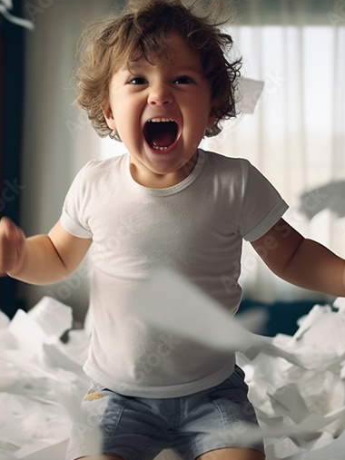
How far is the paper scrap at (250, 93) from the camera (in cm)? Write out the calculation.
Endpoints: (250, 78), (250, 114)
Physical span ≈ 5.3 cm
Span in the image = 114 − 78 = 36 px
Focal length ≈ 670 px
Depth = focal length × physical span ÷ span in the image = 670 × 5.3 ÷ 36 = 98.6 cm
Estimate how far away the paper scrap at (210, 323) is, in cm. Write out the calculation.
Endpoints: (161, 270), (302, 366)
Physical span ≈ 15.8 cm
Span in the image = √((302 − 161)² + (366 − 270)²) = 171 px
Depth = focal length × physical span ÷ span in the image = 670 × 15.8 ÷ 171 = 61.9 cm
